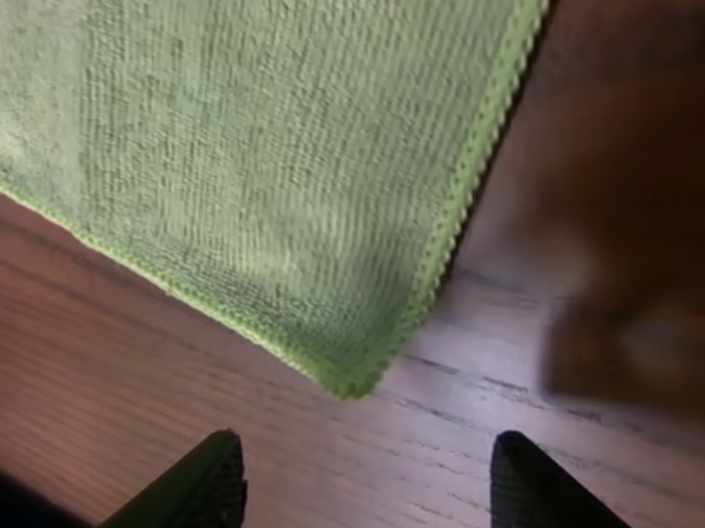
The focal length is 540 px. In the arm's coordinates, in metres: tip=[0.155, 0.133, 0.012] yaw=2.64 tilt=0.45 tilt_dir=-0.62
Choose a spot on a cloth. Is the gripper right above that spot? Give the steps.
Cloth: at (218, 129)
Where the gripper would land: (417, 396)
Offset right in the picture: about -0.048 m
Offset up in the picture: about 0.054 m
Picture right, in the arm's axes = (cos(yaw), sin(yaw)) = (cos(2.64), sin(2.64)) = (-0.877, 0.481)
Picture up, in the arm's axes = (-sin(yaw), cos(yaw)) = (-0.481, -0.877)
Move = offset right * picture right + offset up * picture up = -0.048 * (-0.877, 0.481) + 0.054 * (-0.481, -0.877) = (0.016, -0.070) m
Goal = tip + move = (0.155, 0.133) + (0.016, -0.070) = (0.171, 0.063) m
Length of the move = sqrt(0.016^2 + (-0.070)^2) = 0.072 m
Lined up (within 0.02 m)? 0.072 >= 0.02, so no
